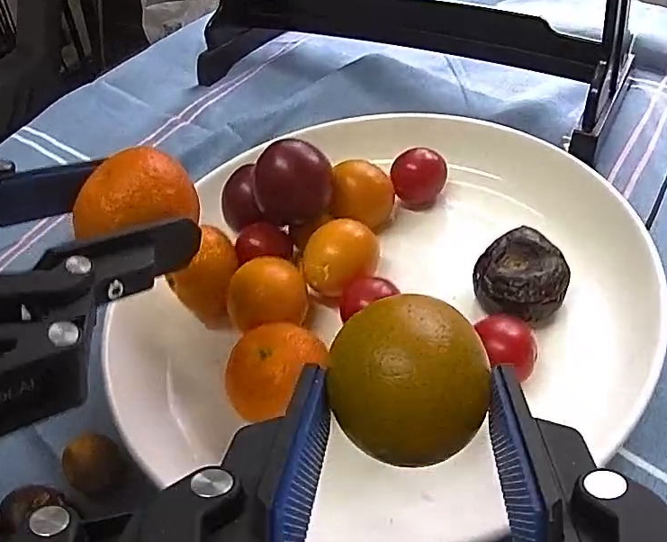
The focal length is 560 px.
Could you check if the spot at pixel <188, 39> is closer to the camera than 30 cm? nope
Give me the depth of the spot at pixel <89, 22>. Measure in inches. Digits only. 66.6
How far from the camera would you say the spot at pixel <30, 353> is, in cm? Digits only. 10.0
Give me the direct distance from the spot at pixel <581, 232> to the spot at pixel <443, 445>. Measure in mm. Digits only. 183
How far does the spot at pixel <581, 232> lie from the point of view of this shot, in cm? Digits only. 25.4
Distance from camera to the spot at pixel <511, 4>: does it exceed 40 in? nope
